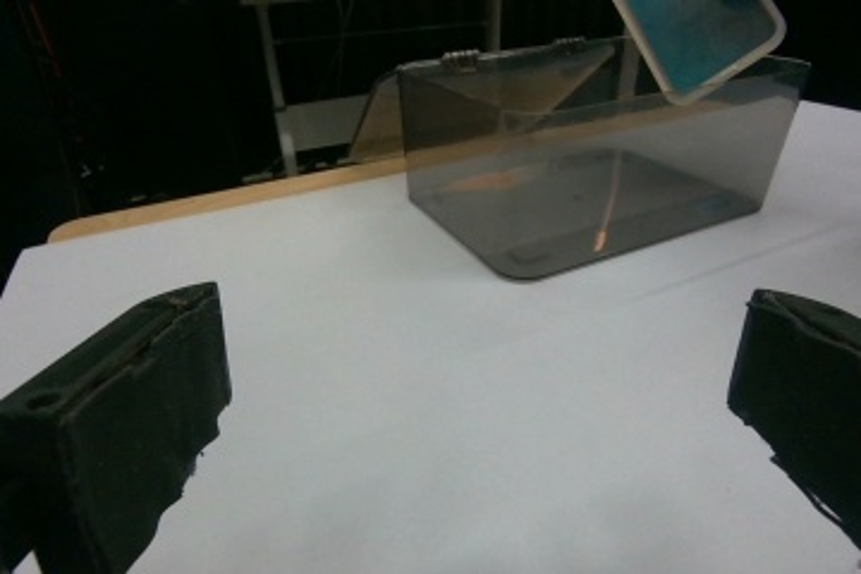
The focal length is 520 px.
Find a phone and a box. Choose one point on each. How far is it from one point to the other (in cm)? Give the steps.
Phone: at (704, 39), depth ~ 34.4 cm
Box: at (565, 171), depth ~ 27.4 cm
Offset across the image ~ 15.3 cm
Depth offset = 34.4 - 27.4 = 7.0 cm
Straight-line distance = sqrt(offset across the image**2 + depth offset**2) = sqrt(15.3**2 + 7.0**2) = 16.8 cm
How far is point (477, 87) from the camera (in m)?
0.41
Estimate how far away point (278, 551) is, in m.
0.17
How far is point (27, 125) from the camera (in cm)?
112.8
